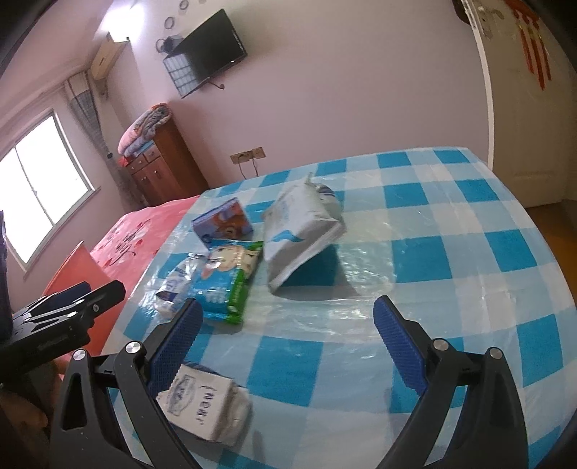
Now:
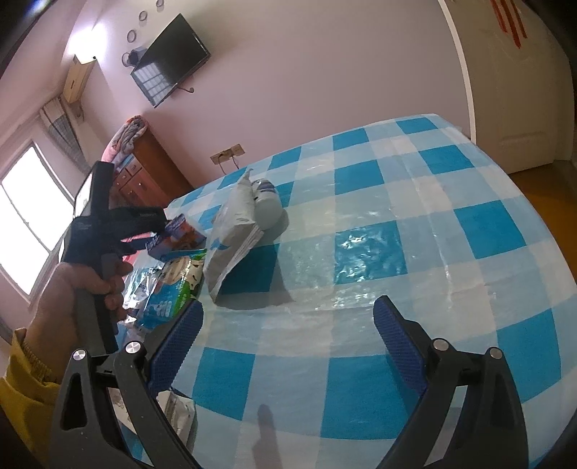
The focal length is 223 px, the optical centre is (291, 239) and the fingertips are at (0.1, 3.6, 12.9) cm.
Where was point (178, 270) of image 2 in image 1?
[231, 258]
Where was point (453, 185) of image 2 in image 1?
[483, 213]
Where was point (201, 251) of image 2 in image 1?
[252, 243]
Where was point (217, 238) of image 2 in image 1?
[286, 231]
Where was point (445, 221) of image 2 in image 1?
[478, 241]
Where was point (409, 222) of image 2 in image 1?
[451, 238]
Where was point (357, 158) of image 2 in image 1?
[402, 179]
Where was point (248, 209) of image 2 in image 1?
[324, 208]
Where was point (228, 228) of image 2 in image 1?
[304, 222]
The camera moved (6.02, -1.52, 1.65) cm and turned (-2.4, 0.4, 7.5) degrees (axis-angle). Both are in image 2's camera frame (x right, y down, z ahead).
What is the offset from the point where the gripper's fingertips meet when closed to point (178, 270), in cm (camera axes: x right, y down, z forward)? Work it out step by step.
In image 1: (231, 258)
Lens distortion: too large to triangulate
Depth by eye ≈ 22.4 cm
Right of the camera ≈ -12.6 cm
Down from the camera ≈ 3.5 cm
From the fingertips = (right, down, depth) - fingertips = (-12.6, 3.5, 22.4) - (0.1, 3.6, 12.9) = (-12.7, -0.1, 9.5) cm
Between the fingers? no
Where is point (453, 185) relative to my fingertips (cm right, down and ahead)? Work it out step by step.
In image 1: (483, 213)
Lens distortion: too large to triangulate
Depth by eye ≈ 17.0 cm
Right of the camera ≈ 15.8 cm
Down from the camera ≈ -5.2 cm
From the fingertips = (right, down, depth) - fingertips = (15.8, -5.2, 17.0) - (0.1, 3.6, 12.9) = (15.7, -8.8, 4.1) cm
Between the fingers? no
